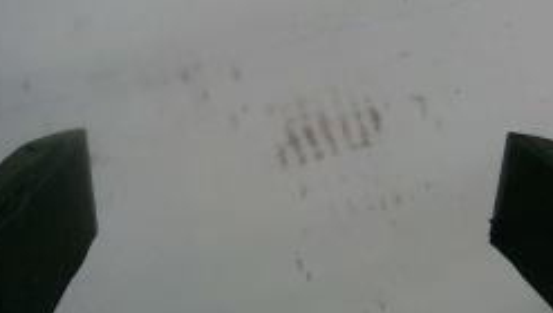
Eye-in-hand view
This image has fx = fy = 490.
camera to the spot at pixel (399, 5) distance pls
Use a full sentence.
The distance between the lens and the spot at pixel (399, 5) is 32.1 cm.
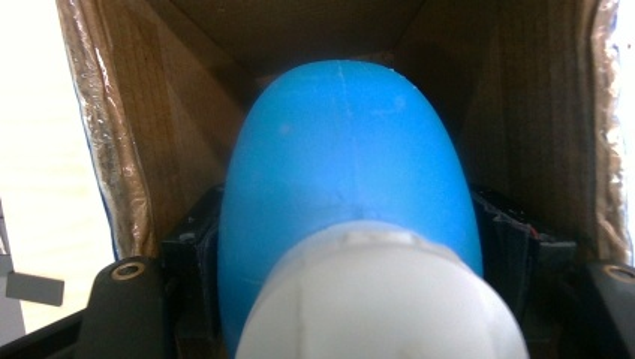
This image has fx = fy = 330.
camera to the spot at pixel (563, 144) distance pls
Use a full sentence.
The distance between the lens and the spot at pixel (563, 144) is 7.1 cm.
